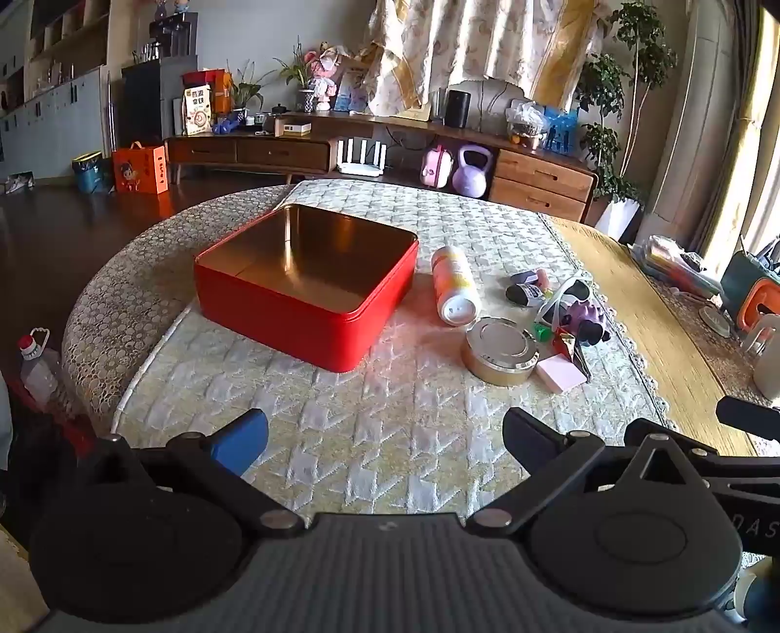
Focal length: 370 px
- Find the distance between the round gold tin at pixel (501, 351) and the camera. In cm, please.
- 32.6 cm
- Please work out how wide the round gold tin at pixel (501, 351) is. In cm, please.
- 7.4 cm
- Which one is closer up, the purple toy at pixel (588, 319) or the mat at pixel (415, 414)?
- the mat
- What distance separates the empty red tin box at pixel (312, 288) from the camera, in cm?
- 40.6 cm
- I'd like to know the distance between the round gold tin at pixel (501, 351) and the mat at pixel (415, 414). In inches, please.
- 4.1 in
